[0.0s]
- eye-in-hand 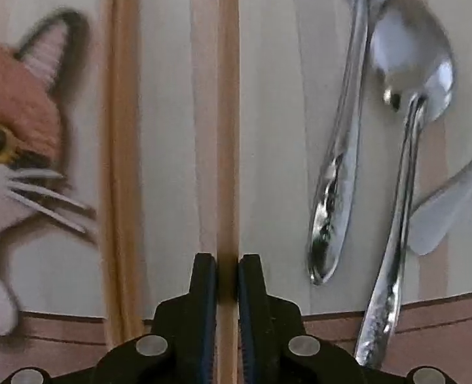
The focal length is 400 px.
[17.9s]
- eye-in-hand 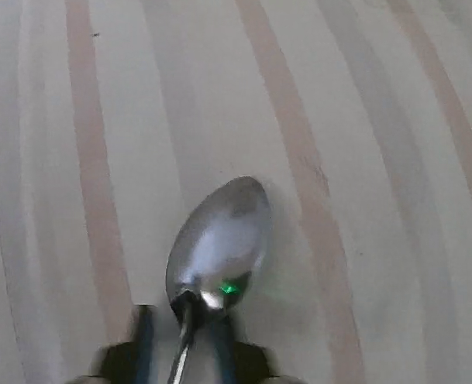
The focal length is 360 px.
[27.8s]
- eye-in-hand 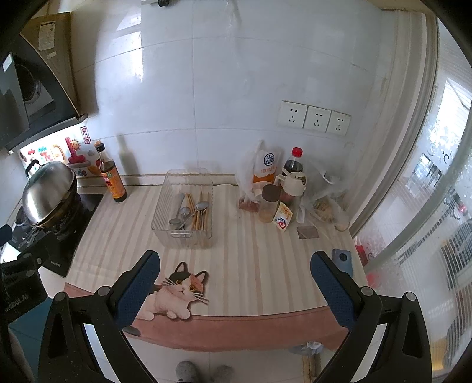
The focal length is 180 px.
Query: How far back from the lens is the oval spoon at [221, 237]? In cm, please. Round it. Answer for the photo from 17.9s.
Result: About 12 cm.
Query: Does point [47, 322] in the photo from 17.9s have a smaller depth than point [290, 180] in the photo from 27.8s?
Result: Yep.
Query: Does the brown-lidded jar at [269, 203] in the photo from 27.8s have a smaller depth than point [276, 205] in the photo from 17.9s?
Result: Nope.
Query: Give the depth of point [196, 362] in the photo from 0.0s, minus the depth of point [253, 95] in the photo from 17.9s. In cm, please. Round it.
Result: -7 cm.
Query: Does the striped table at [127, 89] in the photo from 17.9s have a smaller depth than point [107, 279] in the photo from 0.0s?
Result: Nope.
